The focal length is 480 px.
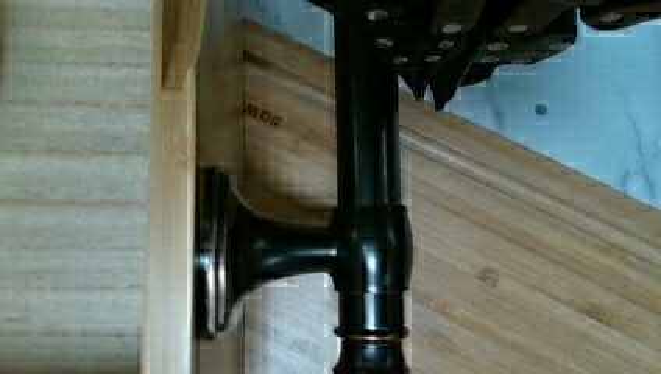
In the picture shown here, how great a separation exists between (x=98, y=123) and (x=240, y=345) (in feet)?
0.36

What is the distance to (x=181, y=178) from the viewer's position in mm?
120

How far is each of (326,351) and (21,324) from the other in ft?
0.41

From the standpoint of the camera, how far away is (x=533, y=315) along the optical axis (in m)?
0.22

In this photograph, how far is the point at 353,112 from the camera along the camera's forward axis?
15.1 centimetres

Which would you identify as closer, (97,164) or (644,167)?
(97,164)

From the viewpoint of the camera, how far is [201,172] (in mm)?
129

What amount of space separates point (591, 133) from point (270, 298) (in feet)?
0.58

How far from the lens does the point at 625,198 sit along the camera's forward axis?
0.23 m

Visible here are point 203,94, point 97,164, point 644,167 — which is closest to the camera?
point 203,94

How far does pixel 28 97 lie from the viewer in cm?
20.5

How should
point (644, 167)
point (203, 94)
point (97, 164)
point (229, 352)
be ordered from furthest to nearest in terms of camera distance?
point (644, 167) > point (97, 164) > point (229, 352) > point (203, 94)

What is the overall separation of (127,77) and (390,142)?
0.409ft

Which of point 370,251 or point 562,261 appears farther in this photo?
point 562,261

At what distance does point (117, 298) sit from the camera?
0.647ft

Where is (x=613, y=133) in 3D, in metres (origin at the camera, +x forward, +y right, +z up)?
(0.244, 0.139, 0.025)

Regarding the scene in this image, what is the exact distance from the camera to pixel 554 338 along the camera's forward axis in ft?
0.72

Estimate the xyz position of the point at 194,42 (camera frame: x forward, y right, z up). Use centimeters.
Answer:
(12.6, -3.8, 3.6)

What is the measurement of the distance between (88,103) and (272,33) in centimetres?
8.7

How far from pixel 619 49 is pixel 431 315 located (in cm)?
16.8

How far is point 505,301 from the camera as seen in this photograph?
0.721 feet

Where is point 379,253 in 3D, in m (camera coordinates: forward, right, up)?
(0.146, 0.013, -0.022)

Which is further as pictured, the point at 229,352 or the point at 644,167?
the point at 644,167
